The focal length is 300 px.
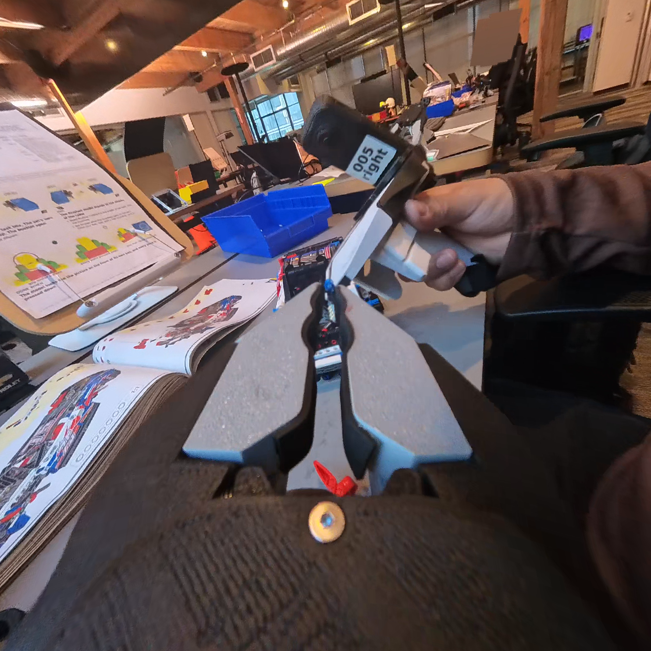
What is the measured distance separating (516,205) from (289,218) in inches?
27.64

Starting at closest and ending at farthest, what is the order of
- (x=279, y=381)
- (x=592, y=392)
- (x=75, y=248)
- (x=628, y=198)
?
(x=279, y=381) → (x=628, y=198) → (x=75, y=248) → (x=592, y=392)

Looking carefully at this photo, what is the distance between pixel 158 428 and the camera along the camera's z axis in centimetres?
7.1

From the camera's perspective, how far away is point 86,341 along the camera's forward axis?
55.1 cm

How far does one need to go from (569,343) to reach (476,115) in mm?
1055

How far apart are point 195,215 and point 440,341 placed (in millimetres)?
2409

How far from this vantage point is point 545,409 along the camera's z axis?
290 millimetres

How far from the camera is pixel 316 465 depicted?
200 mm

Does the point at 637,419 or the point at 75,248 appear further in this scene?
the point at 75,248

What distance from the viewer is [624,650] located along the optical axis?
1.64 inches

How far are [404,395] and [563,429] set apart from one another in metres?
0.284

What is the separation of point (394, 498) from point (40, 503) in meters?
0.318

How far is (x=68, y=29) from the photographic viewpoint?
438.9 centimetres

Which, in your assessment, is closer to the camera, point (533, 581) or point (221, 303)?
point (533, 581)

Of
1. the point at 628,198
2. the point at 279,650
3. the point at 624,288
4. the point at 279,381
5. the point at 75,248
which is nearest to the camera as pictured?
the point at 279,650

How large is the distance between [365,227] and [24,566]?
1.100 ft

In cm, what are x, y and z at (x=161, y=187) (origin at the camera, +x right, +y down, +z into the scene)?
(-109.7, -93.4, 196.7)

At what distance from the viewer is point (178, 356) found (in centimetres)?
34.8

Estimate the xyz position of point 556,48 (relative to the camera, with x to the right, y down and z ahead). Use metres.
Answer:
(2.112, -2.545, 2.581)

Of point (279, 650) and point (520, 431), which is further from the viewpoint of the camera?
point (520, 431)

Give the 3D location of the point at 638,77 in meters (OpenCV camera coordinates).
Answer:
(5.047, -4.013, 4.542)

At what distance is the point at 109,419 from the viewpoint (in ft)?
0.933

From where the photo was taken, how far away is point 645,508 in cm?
17.4
